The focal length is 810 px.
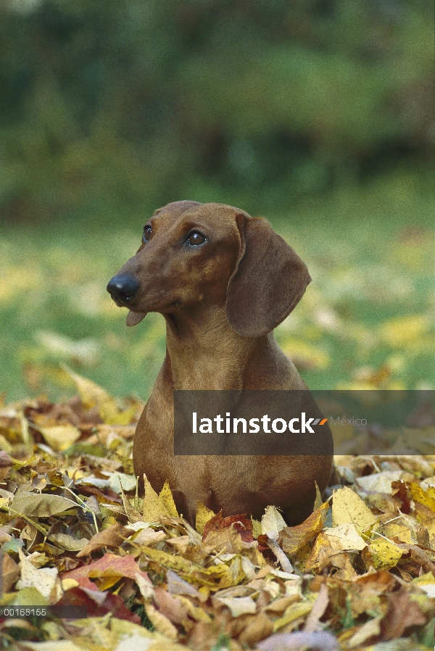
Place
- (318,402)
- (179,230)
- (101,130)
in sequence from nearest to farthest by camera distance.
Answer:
1. (179,230)
2. (318,402)
3. (101,130)

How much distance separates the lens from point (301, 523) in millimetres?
2480

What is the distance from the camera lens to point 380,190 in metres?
13.1

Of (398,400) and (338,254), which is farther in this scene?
(338,254)

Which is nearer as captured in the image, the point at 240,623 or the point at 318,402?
the point at 240,623

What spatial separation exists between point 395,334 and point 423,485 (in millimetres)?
2556

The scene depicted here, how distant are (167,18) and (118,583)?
43.3ft

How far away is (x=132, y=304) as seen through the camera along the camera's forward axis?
7.25ft

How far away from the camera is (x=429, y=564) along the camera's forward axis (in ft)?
7.55

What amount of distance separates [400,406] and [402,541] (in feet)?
6.25

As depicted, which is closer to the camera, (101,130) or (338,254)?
(338,254)

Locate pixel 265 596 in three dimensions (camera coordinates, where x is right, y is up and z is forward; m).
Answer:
(0.12, -0.69, 2.05)

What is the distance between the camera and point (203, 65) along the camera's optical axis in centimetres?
1391

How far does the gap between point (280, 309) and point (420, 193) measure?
11062 mm

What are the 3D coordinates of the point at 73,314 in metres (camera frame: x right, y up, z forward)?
(-1.09, 0.08, 6.10)

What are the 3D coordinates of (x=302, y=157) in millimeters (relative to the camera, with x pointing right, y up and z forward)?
(1494, 2943, 14164)

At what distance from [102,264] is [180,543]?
628 cm

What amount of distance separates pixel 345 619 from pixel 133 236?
8797 mm

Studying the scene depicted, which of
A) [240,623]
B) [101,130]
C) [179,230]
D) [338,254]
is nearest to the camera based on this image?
[240,623]

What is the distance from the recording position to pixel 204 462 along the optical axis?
240 cm

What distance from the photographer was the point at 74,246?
986 cm

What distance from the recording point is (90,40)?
13.8 metres

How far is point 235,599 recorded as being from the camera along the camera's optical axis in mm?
2021
